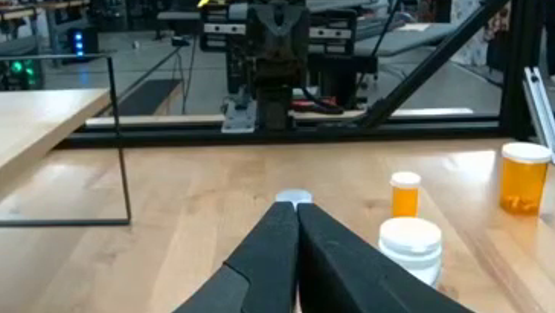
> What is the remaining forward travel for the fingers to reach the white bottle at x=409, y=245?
approximately 17.2cm
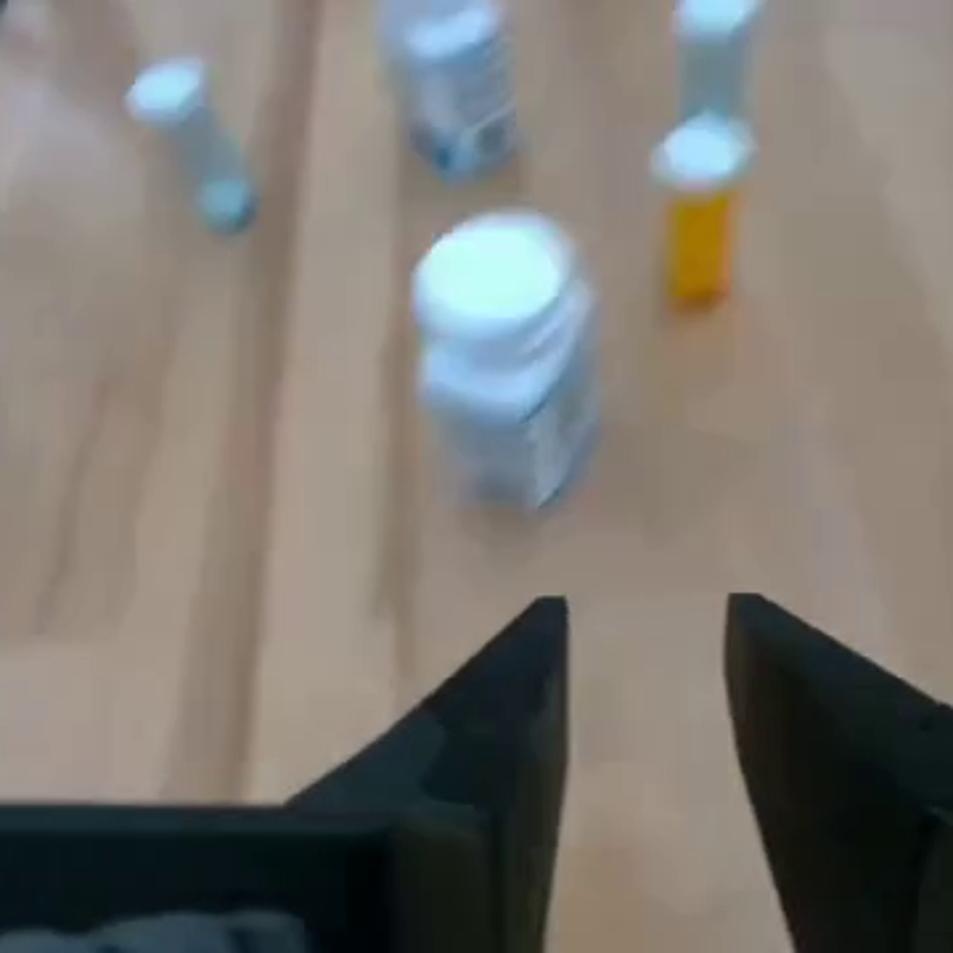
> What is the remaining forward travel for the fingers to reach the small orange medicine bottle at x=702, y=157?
approximately 19.2cm
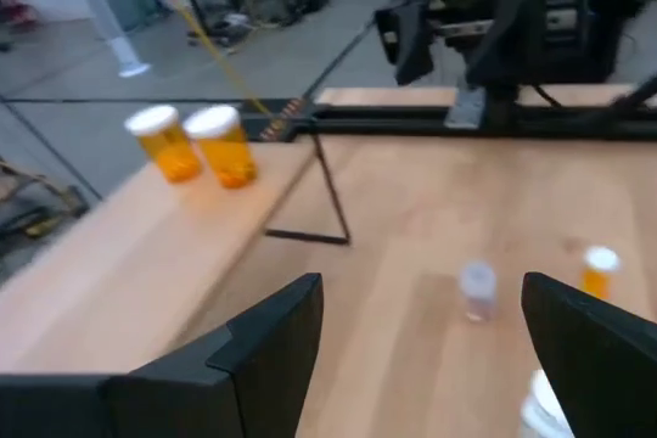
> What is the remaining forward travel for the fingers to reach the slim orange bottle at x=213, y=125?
approximately 24.6cm
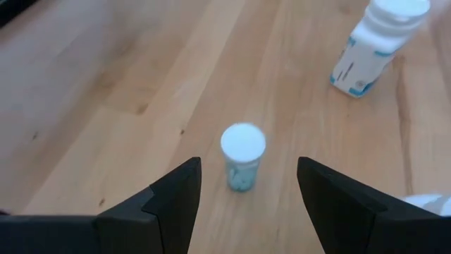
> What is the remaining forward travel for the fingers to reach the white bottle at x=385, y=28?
approximately 8.8cm
